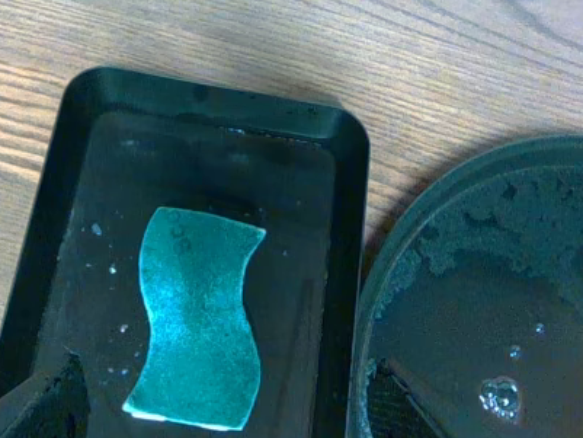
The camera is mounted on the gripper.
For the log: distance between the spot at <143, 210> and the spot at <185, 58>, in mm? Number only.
116
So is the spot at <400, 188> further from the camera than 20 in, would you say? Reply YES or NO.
NO
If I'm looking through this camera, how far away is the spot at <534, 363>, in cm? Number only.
32.2
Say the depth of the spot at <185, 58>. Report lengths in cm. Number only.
32.9
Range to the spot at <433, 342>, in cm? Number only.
31.1
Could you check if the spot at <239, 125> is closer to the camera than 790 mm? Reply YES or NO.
YES
